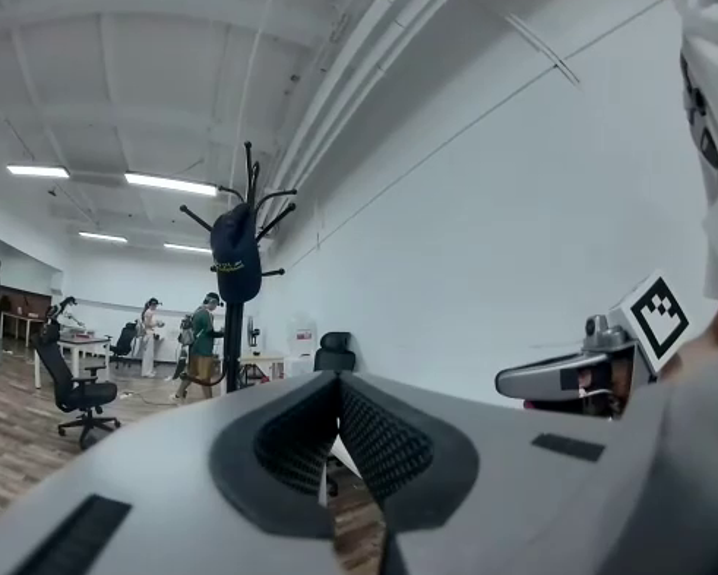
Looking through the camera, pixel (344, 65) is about 0.975 m away.
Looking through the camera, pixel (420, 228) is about 1.266 m away.
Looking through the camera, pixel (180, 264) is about 4.271 m away.
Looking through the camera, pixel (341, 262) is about 2.001 m away.
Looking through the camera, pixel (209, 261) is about 4.696 m away.
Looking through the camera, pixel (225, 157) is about 2.474 m away.
